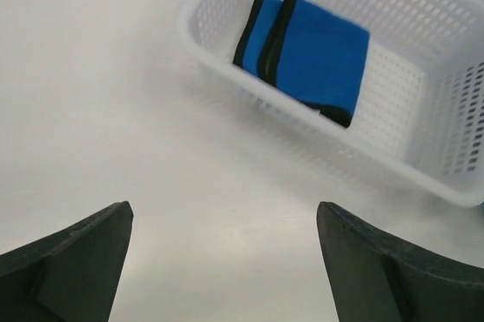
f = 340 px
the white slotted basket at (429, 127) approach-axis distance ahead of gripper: 233 millimetres.
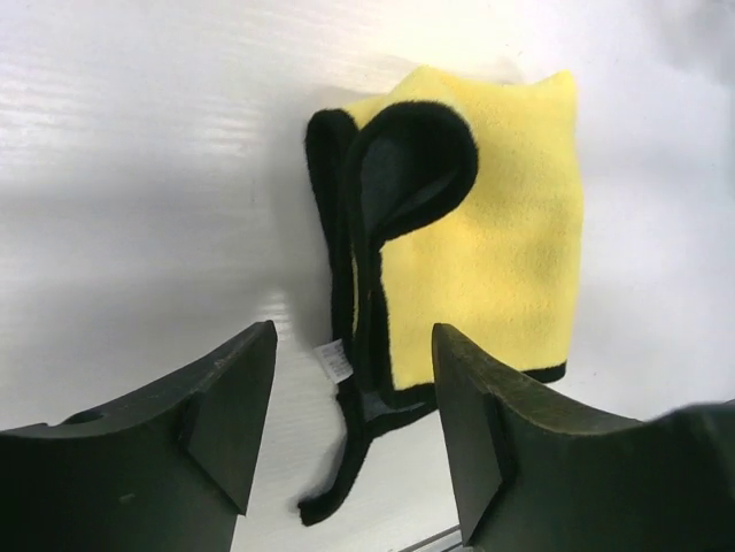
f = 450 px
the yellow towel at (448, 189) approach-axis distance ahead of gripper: 46 millimetres.
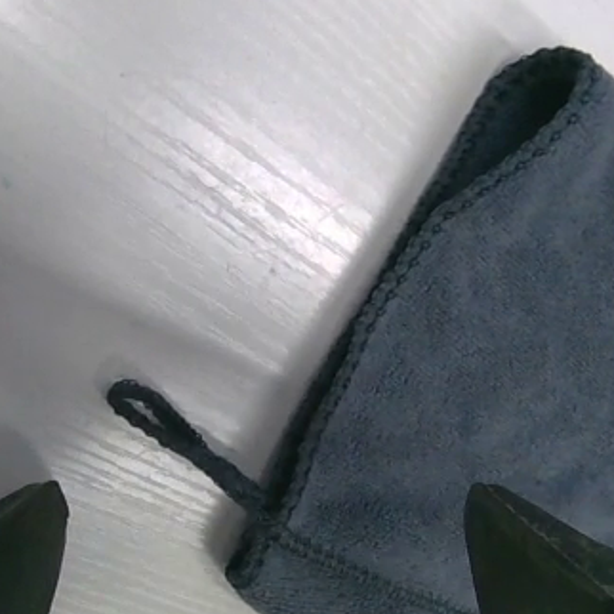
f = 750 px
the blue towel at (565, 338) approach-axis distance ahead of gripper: 58 millimetres.
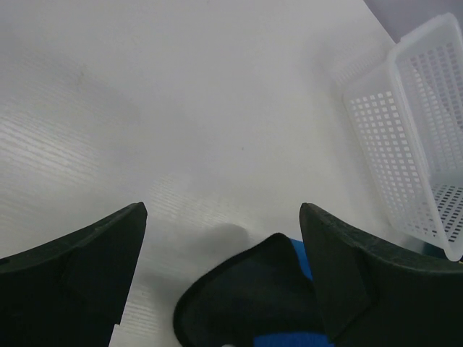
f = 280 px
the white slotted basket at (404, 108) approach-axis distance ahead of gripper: 222 millimetres.
